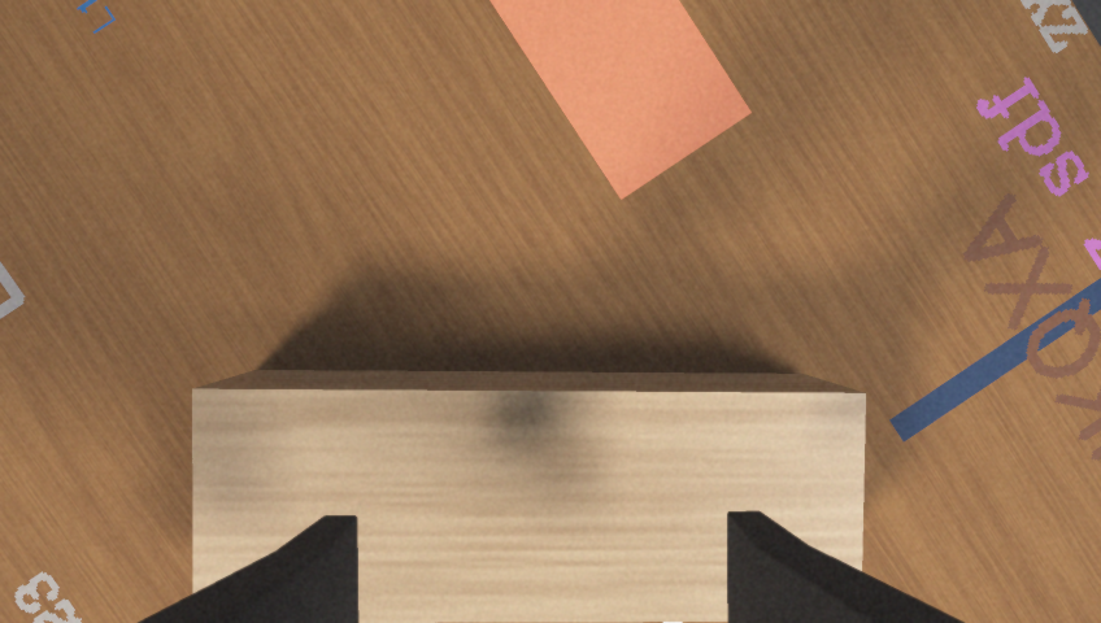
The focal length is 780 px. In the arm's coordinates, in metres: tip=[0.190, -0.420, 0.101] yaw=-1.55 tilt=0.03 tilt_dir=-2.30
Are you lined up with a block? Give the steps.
Block: at (525, 484)
Going straight down, the gripper lands at: (539, 515)
Error right in the image: about -0.004 m
Error up in the image: about 0.007 m
Image right, in the arm's axes = (cos(yaw), sin(yaw)) = (cos(-1.55), sin(-1.55)) = (0.021, -1.000)
Image up, in the arm's axes = (-sin(yaw), cos(yaw)) = (1.000, 0.021)
Move = error right * image right + error up * image up = -0.004 * (0.021, -1.000) + 0.007 * (1.000, 0.021) = (0.007, 0.004) m
Goal = tip + move = (0.190, -0.420) + (0.007, 0.004) = (0.197, -0.416) m
Distance to move = sqrt(0.007^2 + 0.004^2) = 0.008 m
Lined up (within 0.02 m)? 0.008 < 0.02, so yes
